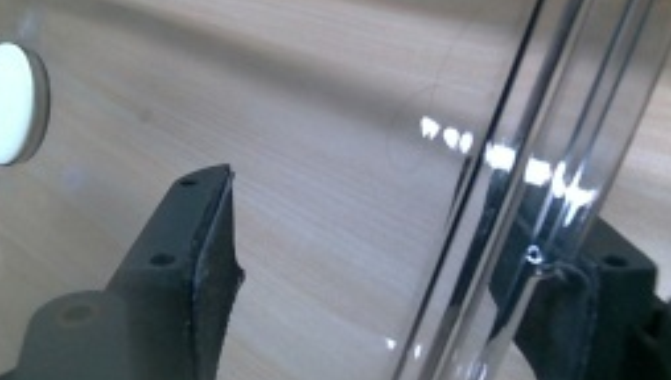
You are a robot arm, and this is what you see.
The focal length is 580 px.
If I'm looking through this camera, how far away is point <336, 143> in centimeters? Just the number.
17.6
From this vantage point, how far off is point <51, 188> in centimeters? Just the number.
21.5
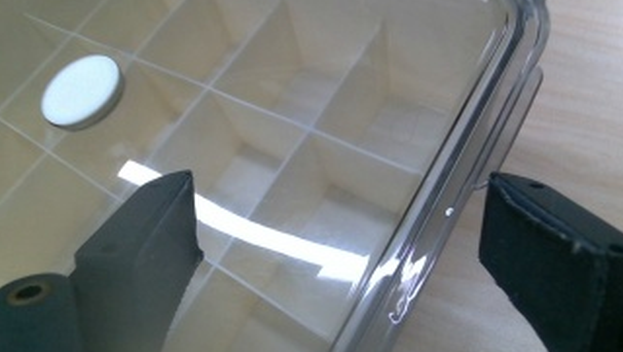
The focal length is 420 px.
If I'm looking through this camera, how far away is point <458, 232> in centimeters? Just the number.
18.5
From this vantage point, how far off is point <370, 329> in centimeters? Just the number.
9.9
